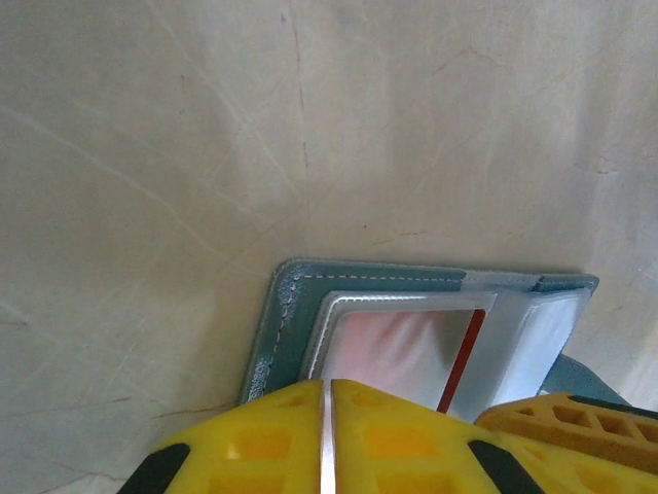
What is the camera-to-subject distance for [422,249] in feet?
0.34

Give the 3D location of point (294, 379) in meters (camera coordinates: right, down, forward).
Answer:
(-0.006, 0.030, 0.092)

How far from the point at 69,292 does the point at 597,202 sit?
0.17 m

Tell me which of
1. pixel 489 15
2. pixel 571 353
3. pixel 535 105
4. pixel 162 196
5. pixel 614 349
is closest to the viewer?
pixel 162 196

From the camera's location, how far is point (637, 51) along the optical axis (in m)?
0.12

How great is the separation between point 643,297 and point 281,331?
26.2cm

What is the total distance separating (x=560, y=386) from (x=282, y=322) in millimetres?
156

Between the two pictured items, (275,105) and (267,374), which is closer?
(275,105)

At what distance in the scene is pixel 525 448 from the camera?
0.11m

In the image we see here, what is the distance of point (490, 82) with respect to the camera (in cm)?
9.1

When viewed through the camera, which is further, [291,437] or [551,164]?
[551,164]

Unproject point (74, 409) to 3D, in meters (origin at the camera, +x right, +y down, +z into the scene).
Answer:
(-0.043, 0.028, 0.069)

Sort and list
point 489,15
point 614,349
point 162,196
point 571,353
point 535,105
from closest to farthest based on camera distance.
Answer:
point 162,196
point 489,15
point 535,105
point 571,353
point 614,349

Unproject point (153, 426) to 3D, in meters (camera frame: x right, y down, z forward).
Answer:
(-0.034, 0.036, 0.080)

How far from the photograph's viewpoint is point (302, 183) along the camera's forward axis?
0.07 m

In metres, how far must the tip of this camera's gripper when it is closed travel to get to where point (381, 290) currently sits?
0.03

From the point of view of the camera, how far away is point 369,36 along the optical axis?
7.0 cm

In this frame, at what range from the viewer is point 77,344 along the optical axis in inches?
2.53

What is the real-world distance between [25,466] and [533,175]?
136mm

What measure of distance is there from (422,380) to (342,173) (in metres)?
0.07

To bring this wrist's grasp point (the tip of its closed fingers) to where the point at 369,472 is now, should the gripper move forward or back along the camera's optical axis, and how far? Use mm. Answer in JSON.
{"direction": "back", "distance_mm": 37}

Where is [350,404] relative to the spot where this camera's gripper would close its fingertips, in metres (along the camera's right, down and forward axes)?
(0.004, -0.006, -0.017)

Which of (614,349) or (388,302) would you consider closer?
(388,302)

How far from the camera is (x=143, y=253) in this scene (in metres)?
0.06

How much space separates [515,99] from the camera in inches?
3.88

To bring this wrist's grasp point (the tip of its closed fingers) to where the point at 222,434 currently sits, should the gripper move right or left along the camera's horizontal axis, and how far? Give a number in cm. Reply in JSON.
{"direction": "left", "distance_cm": 1.7}

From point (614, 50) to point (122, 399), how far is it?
15.1 centimetres
